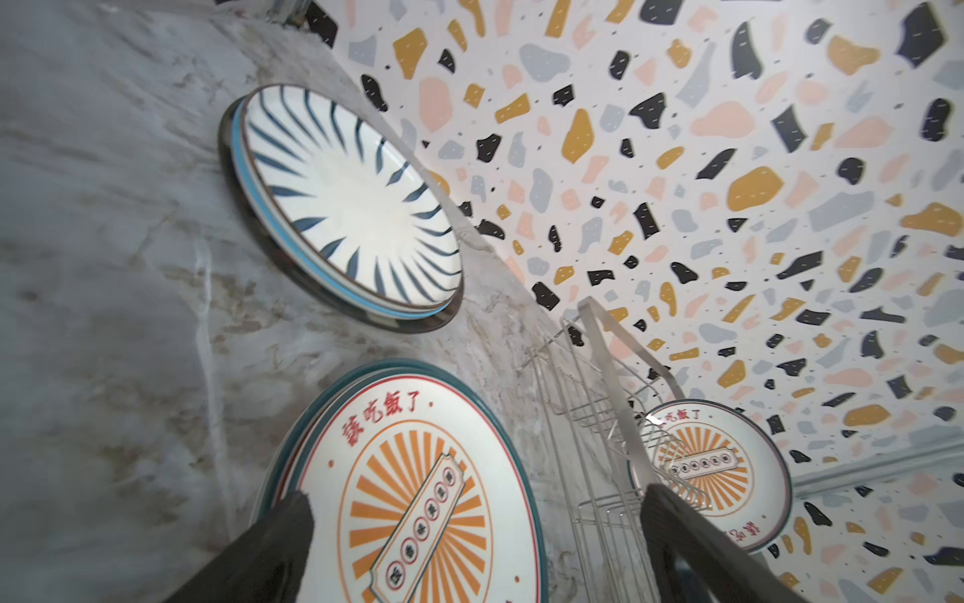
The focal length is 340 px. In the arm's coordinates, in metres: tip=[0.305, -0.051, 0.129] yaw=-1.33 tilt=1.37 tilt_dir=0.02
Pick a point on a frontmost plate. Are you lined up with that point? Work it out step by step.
Frontmost plate: pixel (399, 457)
Spot straight below the gripper: (275, 587)
Gap right in the image ≈ 0.040 m
Gap up in the image ≈ 0.062 m
Image right, in the arm's axes = (cos(yaw), sin(yaw)) = (cos(-1.33), sin(-1.33)) = (0.238, -0.971)
Image up, in the arm's axes = (-sin(yaw), cos(yaw)) = (0.971, 0.238)
Move = gap right × image right + gap up × image up = 0.040 × (0.238, -0.971) + 0.062 × (0.971, 0.238) = (0.070, -0.024) m
New position = tip + move = (0.305, -0.051) + (0.070, -0.024) = (0.375, -0.075) m
Length of the move = √(0.070² + (-0.024)²) = 0.074 m
Lined up (within 0.02 m)? 0.074 ≥ 0.02, so no
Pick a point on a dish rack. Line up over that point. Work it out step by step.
Dish rack: pixel (597, 495)
Spot straight below the gripper: (275, 587)
Gap right in the image ≈ 0.341 m
Gap up in the image ≈ 0.123 m
Image right, in the arm's axes = (cos(yaw), sin(yaw)) = (cos(-1.33), sin(-1.33)) = (0.238, -0.971)
Image up, in the arm's axes = (-sin(yaw), cos(yaw)) = (0.971, 0.238)
Move = gap right × image right + gap up × image up = 0.341 × (0.238, -0.971) + 0.123 × (0.971, 0.238) = (0.201, -0.302) m
New position = tip + move = (0.305, -0.051) + (0.201, -0.302) = (0.506, -0.353) m
Length of the move = √(0.201² + (-0.302)²) = 0.363 m
Lined up to begin with (within 0.02 m)? 0.363 ≥ 0.02, so no
